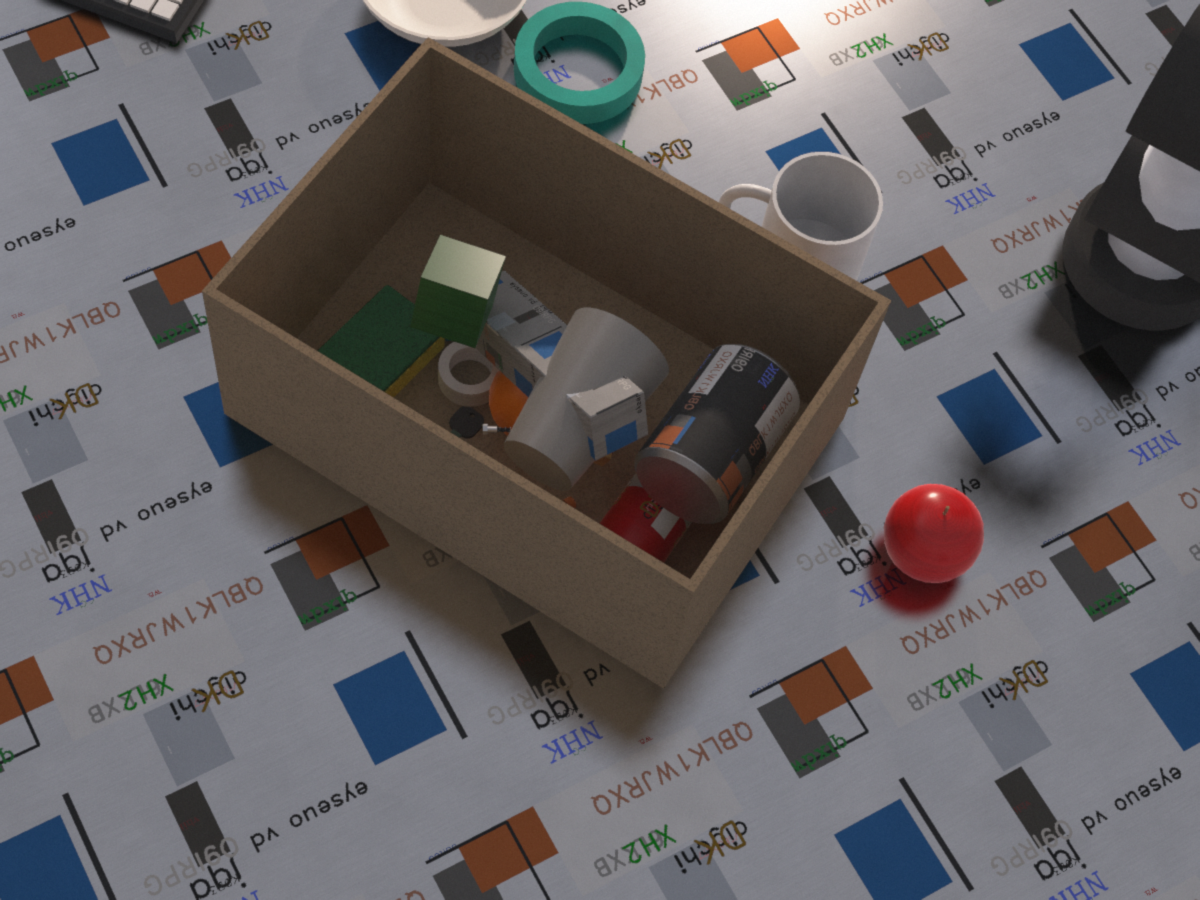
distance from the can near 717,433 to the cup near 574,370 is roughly ten centimetres
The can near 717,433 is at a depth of one hundred thirty-three centimetres.
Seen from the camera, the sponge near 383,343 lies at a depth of one hundred forty-six centimetres.
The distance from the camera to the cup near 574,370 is one hundred thirty-three centimetres.
